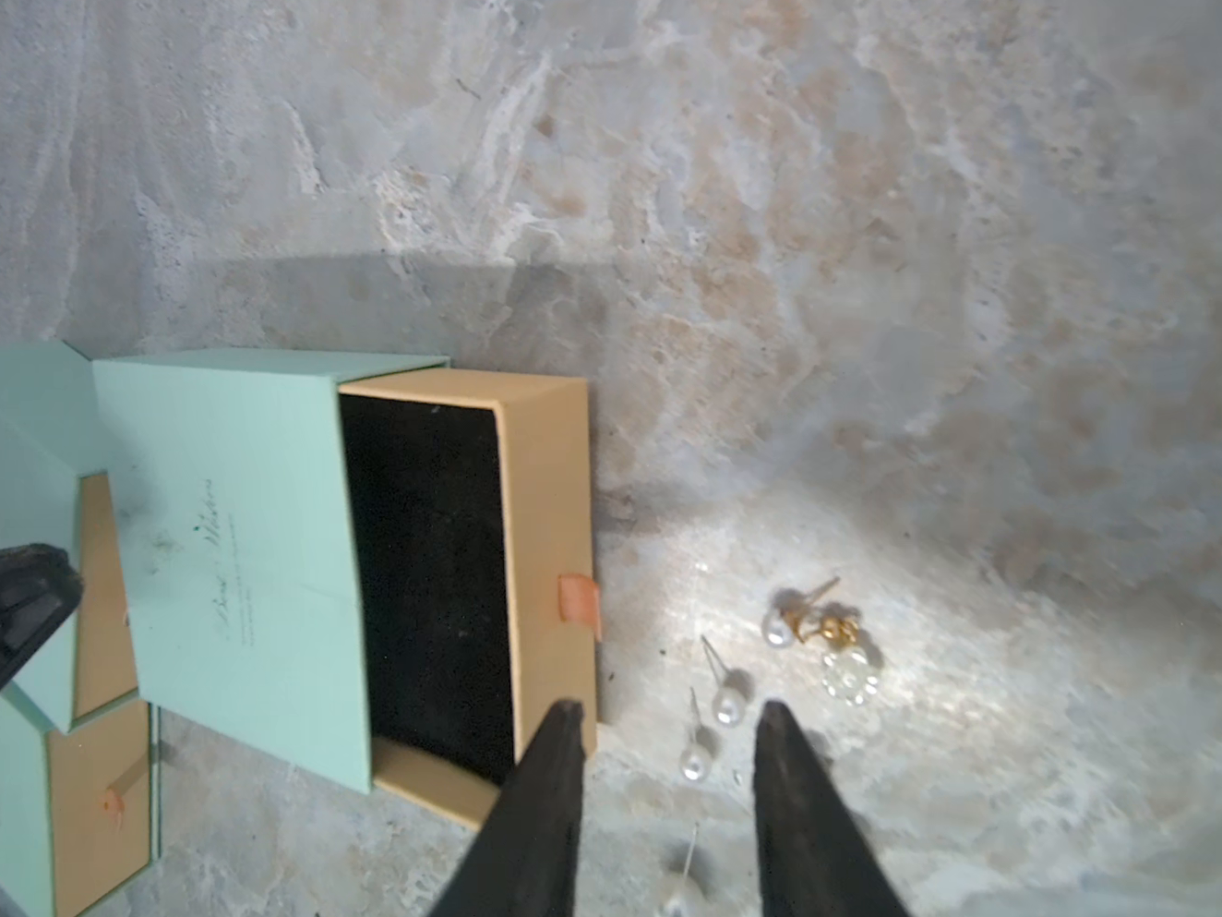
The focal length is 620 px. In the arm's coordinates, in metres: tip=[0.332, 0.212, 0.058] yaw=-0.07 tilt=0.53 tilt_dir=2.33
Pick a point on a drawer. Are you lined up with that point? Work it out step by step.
Drawer: at (541, 502)
Going straight down, the gripper lands at: (761, 608)
Gap right in the image: about -0.041 m
Gap up in the image: about 0.024 m
Image right, in the arm's axes = (cos(yaw), sin(yaw)) = (cos(-0.07), sin(-0.07)) = (0.998, -0.070)
Image up, in the arm's axes = (-sin(yaw), cos(yaw)) = (0.070, 0.998)
Move = gap right * image right + gap up * image up = -0.041 * (0.998, -0.070) + 0.024 * (0.070, 0.998) = (-0.039, 0.027) m
Target = tip + move = (0.332, 0.212) + (-0.039, 0.027) = (0.293, 0.239) m
Length of the move = sqrt((-0.039)^2 + 0.027^2) = 0.047 m
Lined up (within 0.02 m)? 0.047 >= 0.02, so no
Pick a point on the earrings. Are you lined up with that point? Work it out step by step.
Earrings: at (728, 706)
Going straight down, the gripper lands at: (761, 608)
Gap right in the image: about -0.006 m
Gap up in the image: about -0.020 m
Image right, in the arm's axes = (cos(yaw), sin(yaw)) = (cos(-0.07), sin(-0.07)) = (0.998, -0.070)
Image up, in the arm's axes = (-sin(yaw), cos(yaw)) = (0.070, 0.998)
Move = gap right * image right + gap up * image up = -0.006 * (0.998, -0.070) + (-0.020) * (0.070, 0.998) = (-0.007, -0.020) m
Target = tip + move = (0.332, 0.212) + (-0.007, -0.020) = (0.325, 0.192) m
Length of the move = sqrt((-0.007)^2 + (-0.020)^2) = 0.021 m
Lined up (within 0.02 m)? 0.021 >= 0.02, so no
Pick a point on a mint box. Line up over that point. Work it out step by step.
Mint box: at (241, 557)
Going straight down, the gripper lands at: (761, 608)
Gap right in the image: about -0.120 m
Gap up in the image: about 0.005 m
Image right, in the arm's axes = (cos(yaw), sin(yaw)) = (cos(-0.07), sin(-0.07)) = (0.998, -0.070)
Image up, in the arm's axes = (-sin(yaw), cos(yaw)) = (0.070, 0.998)
Move = gap right * image right + gap up * image up = -0.120 * (0.998, -0.070) + 0.005 * (0.070, 0.998) = (-0.119, 0.013) m
Target = tip + move = (0.332, 0.212) + (-0.119, 0.013) = (0.213, 0.225) m
Length of the move = sqrt((-0.119)^2 + 0.013^2) = 0.120 m
Already lined up (within 0.02 m)? 0.120 >= 0.02, so no
